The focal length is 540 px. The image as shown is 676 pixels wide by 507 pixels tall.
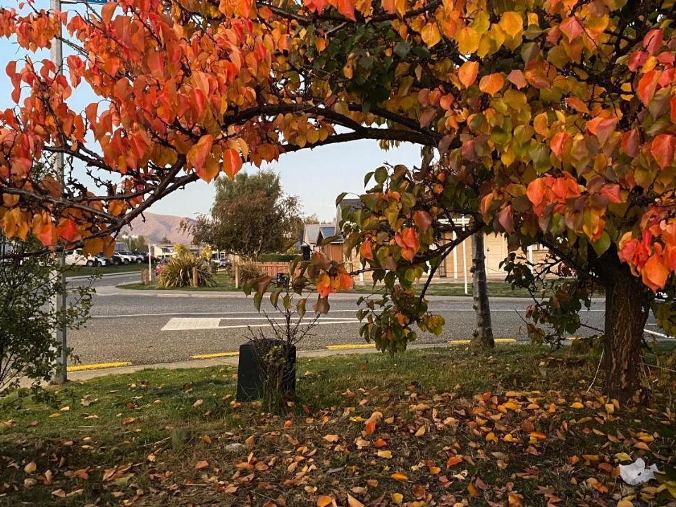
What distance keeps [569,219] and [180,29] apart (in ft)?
6.36

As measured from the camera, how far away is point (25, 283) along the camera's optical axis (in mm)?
3759

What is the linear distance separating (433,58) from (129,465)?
3.01 m

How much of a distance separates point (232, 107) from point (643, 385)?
3435 mm

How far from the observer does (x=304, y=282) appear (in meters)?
2.64

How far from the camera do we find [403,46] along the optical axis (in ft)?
8.76

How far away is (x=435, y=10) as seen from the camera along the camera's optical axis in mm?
2605

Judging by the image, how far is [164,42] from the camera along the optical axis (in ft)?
6.88

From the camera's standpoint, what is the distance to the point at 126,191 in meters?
2.87

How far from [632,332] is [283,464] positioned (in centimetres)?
259

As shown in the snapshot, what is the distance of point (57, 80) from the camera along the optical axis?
2484 mm

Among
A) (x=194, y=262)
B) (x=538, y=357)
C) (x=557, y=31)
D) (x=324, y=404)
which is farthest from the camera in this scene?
(x=194, y=262)

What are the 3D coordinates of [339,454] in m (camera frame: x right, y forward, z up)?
(0.01, 3.29, -1.21)

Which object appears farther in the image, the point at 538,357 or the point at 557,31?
the point at 538,357

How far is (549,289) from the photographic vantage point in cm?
596

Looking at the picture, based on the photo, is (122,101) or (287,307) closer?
(122,101)

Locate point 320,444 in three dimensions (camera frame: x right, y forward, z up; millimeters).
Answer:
(-111, 3469, -1217)

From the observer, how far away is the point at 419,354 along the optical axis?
7.04 metres

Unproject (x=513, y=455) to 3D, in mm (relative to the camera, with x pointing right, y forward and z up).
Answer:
(1026, 3150, -1182)

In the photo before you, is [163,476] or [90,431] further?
[90,431]

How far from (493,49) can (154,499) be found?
2742mm

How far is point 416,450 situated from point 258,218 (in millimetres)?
26392

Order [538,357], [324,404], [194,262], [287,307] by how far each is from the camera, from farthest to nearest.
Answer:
[194,262], [538,357], [324,404], [287,307]
